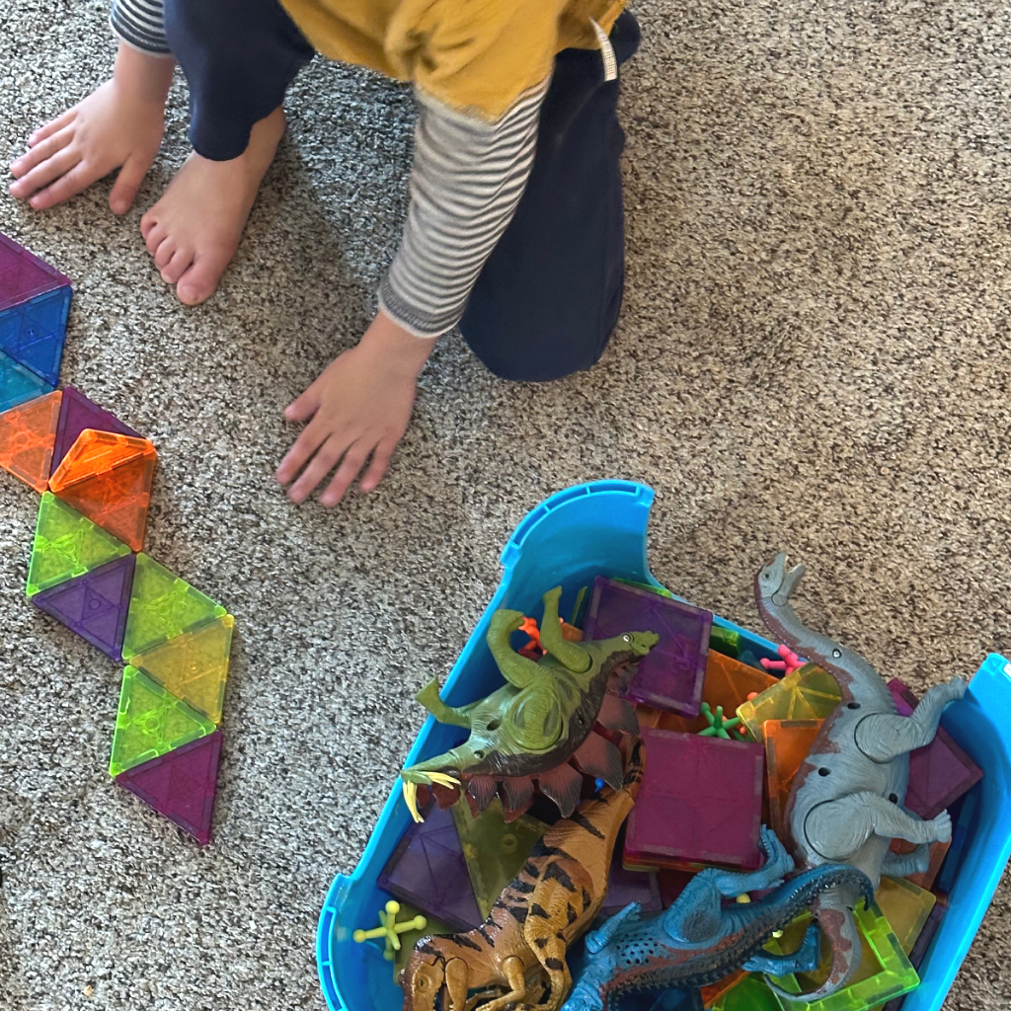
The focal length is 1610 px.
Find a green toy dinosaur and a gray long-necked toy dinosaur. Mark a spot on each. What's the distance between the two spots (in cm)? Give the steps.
Green toy dinosaur: at (534, 722), depth ≈ 94.5 cm
Gray long-necked toy dinosaur: at (852, 774), depth ≈ 96.9 cm
Difference in the image plane ≈ 19.5 cm
Depth difference = 96.9 - 94.5 = 2.4 cm
Total distance = sqrt(difference in the image plane^2 + depth difference^2) = sqrt(19.5^2 + 2.4^2) = 19.6 cm
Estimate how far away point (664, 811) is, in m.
0.99
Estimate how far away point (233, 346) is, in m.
1.21
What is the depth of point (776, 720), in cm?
103.4
